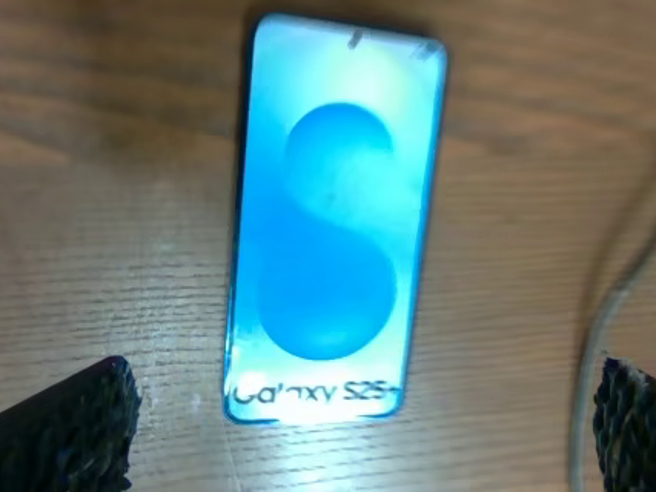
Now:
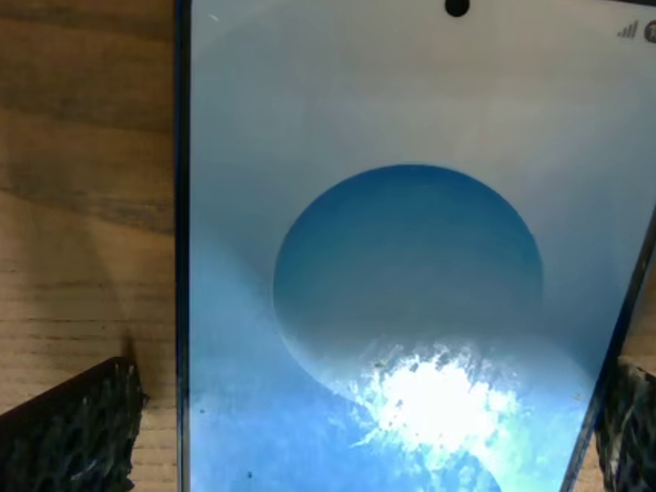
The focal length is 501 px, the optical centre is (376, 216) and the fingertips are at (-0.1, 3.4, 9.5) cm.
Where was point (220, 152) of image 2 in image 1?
[264, 99]
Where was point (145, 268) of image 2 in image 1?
[223, 158]
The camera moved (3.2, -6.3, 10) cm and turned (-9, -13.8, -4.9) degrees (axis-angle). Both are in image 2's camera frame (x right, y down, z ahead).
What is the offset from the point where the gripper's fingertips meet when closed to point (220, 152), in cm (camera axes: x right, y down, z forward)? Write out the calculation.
Same point in image 1: (264, 99)
Lens distortion: small
Without the rotation = (264, 99) rotated by (9, 13.8, 4.9) degrees = (398, 11)
Shift in x = 398 - 220 = 178 px
Pixels from centre = 398 - 376 = 22 px
Depth = (focal length * move right - pixels from centre * move ahead) / shift = (501 * 3.2 - 22 * 10) / 178 = (1603.2 - 220) / 178 = 1383.2 / 178 = 7.8 cm
Right of the camera = (x - centre x) * depth / focal length = (220 - 376) * 7.8 / 501 = -2.4 cm
Down from the camera = (y - centre y) * depth / focal length = (152 - 216) * 7.8 / 501 = -1.0 cm
Offset = (right, down, depth) - fingertips = (-2.4, -1.0, 7.8) - (-0.1, 3.4, 9.5) = (-2.3, -4.4, -1.7) cm
If I closed now, would that point be between the fingertips? no
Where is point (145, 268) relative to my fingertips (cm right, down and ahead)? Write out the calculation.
Same point in image 1: (223, 158)
Lens distortion: small
Without the rotation = (223, 158) rotated by (9, 13.8, 4.9) degrees = (354, 72)
Shift in x = 354 - 145 = 209 px
Pixels from centre = 354 - 376 = -22 px
Depth = (focal length * move right - pixels from centre * move ahead) / shift = (501 * 3.2 - (-22) * 10) / 209 = (1603.2 - (-220)) / 209 = 1823.2 / 209 = 8.7 cm
Right of the camera = (x - centre x) * depth / focal length = (145 - 376) * 8.7 / 501 = -4.0 cm
Down from the camera = (y - centre y) * depth / focal length = (268 - 216) * 8.7 / 501 = 0.9 cm
Offset = (right, down, depth) - fingertips = (-4.0, 0.9, 8.7) - (-0.1, 3.4, 9.5) = (-3.9, -2.5, -0.8) cm
If I closed now, would that point be between the fingertips? no
